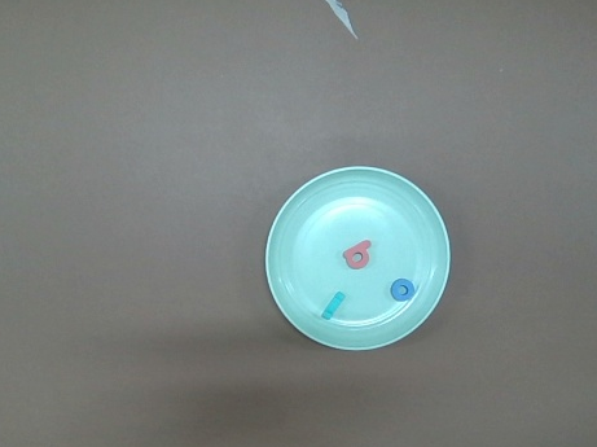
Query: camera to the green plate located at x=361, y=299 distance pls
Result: 56.3 cm
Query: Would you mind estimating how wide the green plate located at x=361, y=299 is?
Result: 19.6 cm
